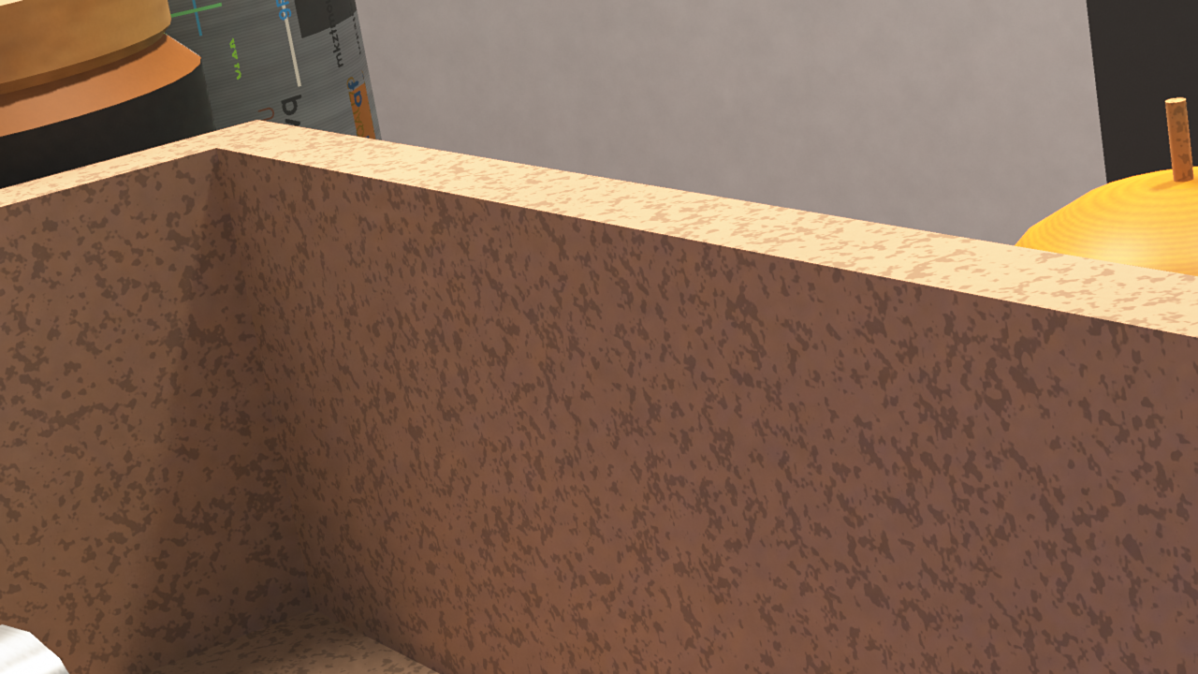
Along the viewing direction, how far away is the spot at (806, 201)?
Answer: 149.5 inches.
Nearer to camera: the spot at (995, 654), or the spot at (328, 127)?
Answer: The spot at (995, 654).
Guess how far the spot at (504, 370) is from the lens.
Answer: 12.3 inches.
the depth at the spot at (98, 155)?
Answer: 14.9 inches.
What's the straight distance from the spot at (328, 127) over to the spot at (98, 155)?
Answer: 3.9 inches.
Which object lies further away from the lens, the spot at (649, 609) or the spot at (267, 17)?
Answer: The spot at (267, 17).
